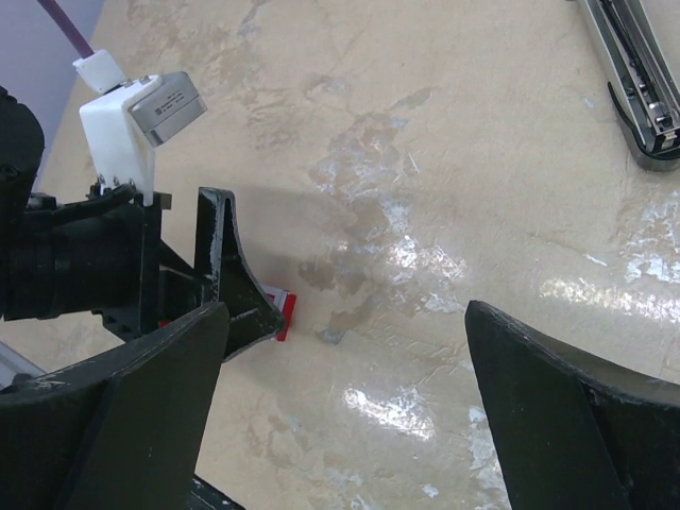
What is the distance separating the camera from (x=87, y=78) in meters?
0.227

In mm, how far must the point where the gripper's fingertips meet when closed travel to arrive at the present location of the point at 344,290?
159

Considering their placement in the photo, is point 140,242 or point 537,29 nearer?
point 140,242

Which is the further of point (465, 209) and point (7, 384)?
point (7, 384)

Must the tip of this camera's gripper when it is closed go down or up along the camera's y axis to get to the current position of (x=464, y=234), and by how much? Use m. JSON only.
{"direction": "up", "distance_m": 0.036}

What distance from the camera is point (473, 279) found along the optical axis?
0.264m

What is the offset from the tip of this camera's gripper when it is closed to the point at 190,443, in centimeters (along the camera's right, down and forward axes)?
(-4.3, 3.4, -3.2)

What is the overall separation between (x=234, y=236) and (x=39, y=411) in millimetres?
176

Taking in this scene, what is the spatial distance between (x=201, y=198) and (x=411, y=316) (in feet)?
0.493

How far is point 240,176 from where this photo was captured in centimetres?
39.1

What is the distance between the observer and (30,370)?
1.619 feet

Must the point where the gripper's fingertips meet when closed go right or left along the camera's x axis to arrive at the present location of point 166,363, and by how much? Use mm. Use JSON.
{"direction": "left", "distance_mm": 43}

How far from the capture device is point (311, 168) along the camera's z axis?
35.0 centimetres

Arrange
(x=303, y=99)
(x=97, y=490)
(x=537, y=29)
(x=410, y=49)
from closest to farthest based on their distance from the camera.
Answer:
(x=97, y=490)
(x=537, y=29)
(x=410, y=49)
(x=303, y=99)

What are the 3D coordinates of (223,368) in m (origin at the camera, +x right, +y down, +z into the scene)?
(-0.105, 0.089, 0.349)

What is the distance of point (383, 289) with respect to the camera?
294mm

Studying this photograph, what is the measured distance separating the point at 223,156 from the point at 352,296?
20.8cm

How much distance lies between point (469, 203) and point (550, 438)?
0.681 ft

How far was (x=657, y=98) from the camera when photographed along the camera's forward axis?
0.700 ft

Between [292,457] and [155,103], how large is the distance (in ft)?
0.805

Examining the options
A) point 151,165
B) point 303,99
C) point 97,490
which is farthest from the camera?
point 303,99

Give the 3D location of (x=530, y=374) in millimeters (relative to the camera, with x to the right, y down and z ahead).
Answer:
(43, 26, 97)

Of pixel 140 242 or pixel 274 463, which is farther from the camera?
pixel 274 463

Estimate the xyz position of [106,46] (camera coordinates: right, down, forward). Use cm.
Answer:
(-34.6, -30.8, 59.0)

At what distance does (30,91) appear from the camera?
1.935 ft

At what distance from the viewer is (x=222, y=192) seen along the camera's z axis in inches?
8.59

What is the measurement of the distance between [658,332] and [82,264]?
0.966 feet
